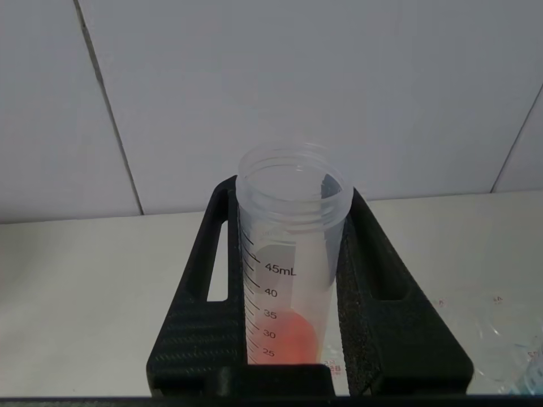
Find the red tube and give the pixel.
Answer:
(292, 271)

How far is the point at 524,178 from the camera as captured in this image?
1.386ft

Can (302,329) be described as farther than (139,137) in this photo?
No

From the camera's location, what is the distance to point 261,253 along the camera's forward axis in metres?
0.105

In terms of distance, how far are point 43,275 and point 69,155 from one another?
12.1 centimetres

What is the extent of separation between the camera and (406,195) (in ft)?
1.389

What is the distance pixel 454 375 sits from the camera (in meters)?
0.063

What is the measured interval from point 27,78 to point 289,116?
23.3cm

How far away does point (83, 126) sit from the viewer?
0.334m

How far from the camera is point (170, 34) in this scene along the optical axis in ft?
0.947

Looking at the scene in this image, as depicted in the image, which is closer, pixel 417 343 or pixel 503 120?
pixel 417 343

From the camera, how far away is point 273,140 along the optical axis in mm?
361

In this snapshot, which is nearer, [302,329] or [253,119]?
[302,329]

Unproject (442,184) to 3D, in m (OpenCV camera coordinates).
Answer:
(0.192, -0.021, 0.417)

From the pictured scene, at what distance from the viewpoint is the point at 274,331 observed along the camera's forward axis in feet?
0.386

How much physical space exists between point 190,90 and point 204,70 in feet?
0.076

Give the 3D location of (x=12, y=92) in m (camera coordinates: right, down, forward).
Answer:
(-0.228, -0.097, 0.307)

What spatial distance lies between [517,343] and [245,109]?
295 mm
